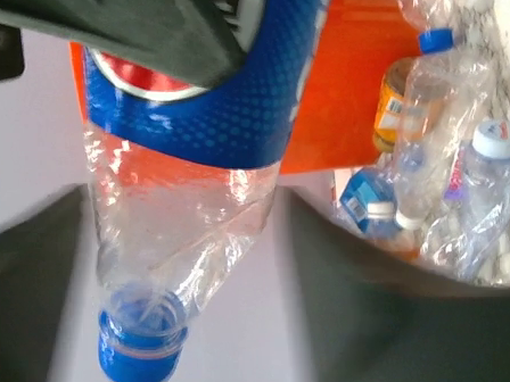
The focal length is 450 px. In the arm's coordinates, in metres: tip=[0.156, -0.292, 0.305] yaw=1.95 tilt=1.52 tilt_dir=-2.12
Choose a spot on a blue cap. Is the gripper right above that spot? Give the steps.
Blue cap: at (141, 338)
Going straight down, the gripper lands: right of the image
Offset right in the image: about -0.001 m
Offset up in the image: about -0.047 m
Image right, in the arm's axes = (cos(yaw), sin(yaw)) = (cos(1.95), sin(1.95)) = (-0.370, 0.929)
Image up, in the arm's axes = (-sin(yaw), cos(yaw)) = (-0.929, -0.370)
Move = offset right * image right + offset up * image up = -0.001 * (-0.370, 0.929) + (-0.047) * (-0.929, -0.370) = (0.044, 0.016) m
Goal = tip + move = (0.156, -0.292) + (0.044, 0.016) = (0.200, -0.276) m
Distance to move = sqrt(0.044^2 + 0.016^2) = 0.047 m
Lined up (within 0.02 m)? 0.047 >= 0.02, so no
